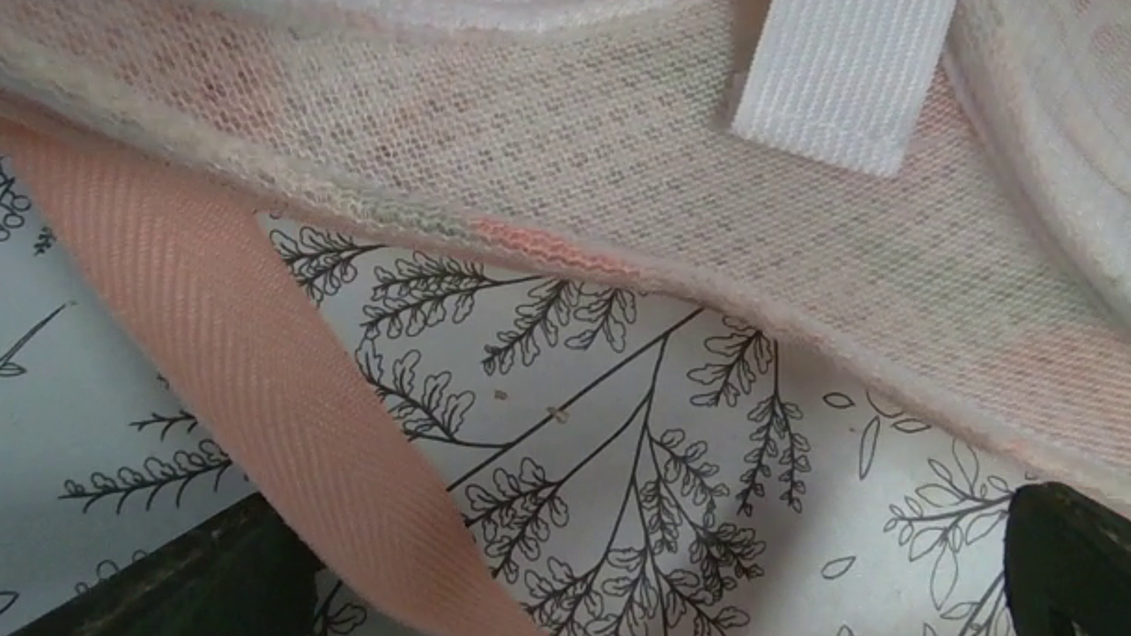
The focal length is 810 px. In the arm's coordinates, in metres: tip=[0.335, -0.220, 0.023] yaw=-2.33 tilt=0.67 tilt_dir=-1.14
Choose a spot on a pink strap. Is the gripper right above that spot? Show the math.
Pink strap: pixel (159, 233)
Spot straight below the gripper: (625, 513)
Offset right in the image ≈ -0.058 m
Offset up in the image ≈ 0.035 m
Image right, in the arm's axes = (cos(yaw), sin(yaw)) = (cos(-2.33), sin(-2.33)) = (-0.688, -0.725)
Image up, in the arm's axes = (-sin(yaw), cos(yaw)) = (0.725, -0.688)
Move = offset right × image right + offset up × image up = -0.058 × (-0.688, -0.725) + 0.035 × (0.725, -0.688) = (0.065, 0.018) m
Target = tip + move = (0.335, -0.220) + (0.065, 0.018) = (0.400, -0.202) m
Length of the move = √(0.065² + 0.018²) = 0.067 m
Lined up (within 0.02 m)? 0.067 ≥ 0.02, so no
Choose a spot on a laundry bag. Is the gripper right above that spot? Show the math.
Laundry bag: pixel (700, 43)
Spot straight below the gripper: (625, 513)
Offset right in the image ≈ 0.006 m
Offset up in the image ≈ 0.061 m
Image right, in the arm's axes = (cos(yaw), sin(yaw)) = (cos(-2.33), sin(-2.33)) = (-0.688, -0.725)
Image up, in the arm's axes = (-sin(yaw), cos(yaw)) = (0.725, -0.688)
Move = offset right × image right + offset up × image up = 0.006 × (-0.688, -0.725) + 0.061 × (0.725, -0.688) = (0.040, -0.046) m
Target = tip + move = (0.335, -0.220) + (0.040, -0.046) = (0.375, -0.266) m
Length of the move = √(0.040² + (-0.046)²) = 0.061 m
Lined up (within 0.02 m)? 0.061 ≥ 0.02, so no
